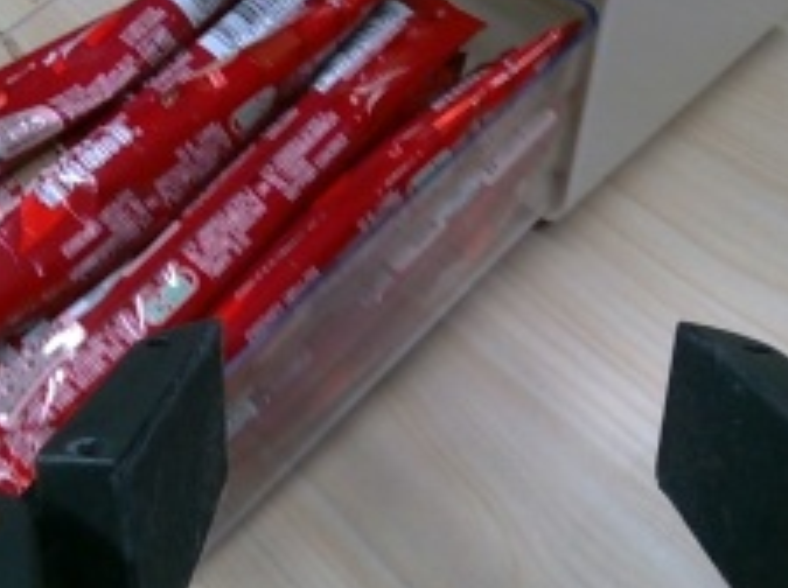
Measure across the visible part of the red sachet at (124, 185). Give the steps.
Real span ~ 2.4 cm
Edge pixels: (85, 138), (158, 227)
Span in the image = sqrt((158 - 85)**2 + (227 - 138)**2) = 115 px
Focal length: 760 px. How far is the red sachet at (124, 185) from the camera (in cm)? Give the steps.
Distance from the camera = focal length * real span / span in the image = 760 * 2.4 / 115 = 15.9 cm
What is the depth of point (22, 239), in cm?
15.3
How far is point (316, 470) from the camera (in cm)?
20.1
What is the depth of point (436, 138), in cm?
16.0
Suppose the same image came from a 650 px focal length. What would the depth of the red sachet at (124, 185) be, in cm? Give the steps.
Distance from the camera = focal length * real span / span in the image = 650 * 2.4 / 115 = 13.6 cm
